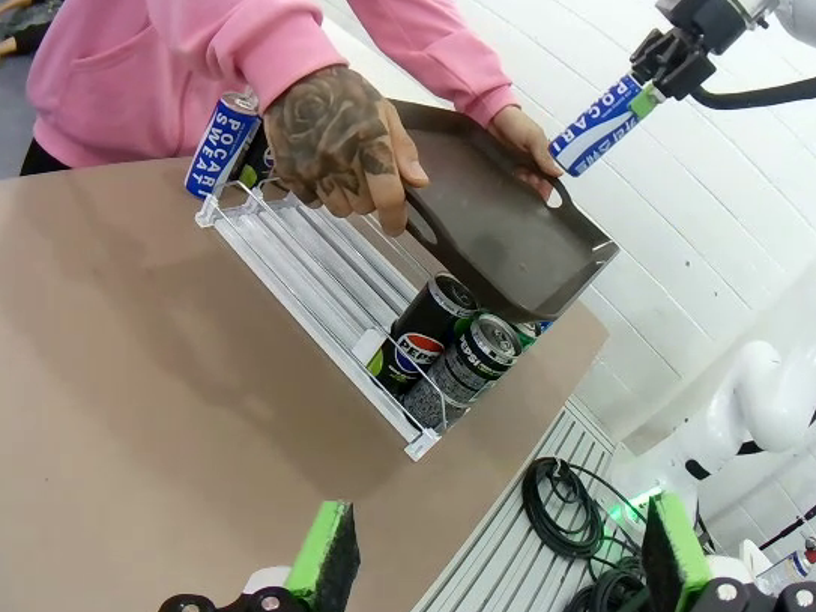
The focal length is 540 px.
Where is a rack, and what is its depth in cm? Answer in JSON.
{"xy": [338, 281], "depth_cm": 66.5}
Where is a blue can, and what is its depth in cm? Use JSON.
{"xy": [625, 101], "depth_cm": 52.0}
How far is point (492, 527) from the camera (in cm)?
74.4
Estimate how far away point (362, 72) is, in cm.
144.1
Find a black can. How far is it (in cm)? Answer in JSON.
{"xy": [442, 310], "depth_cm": 49.8}
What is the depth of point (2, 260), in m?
0.397
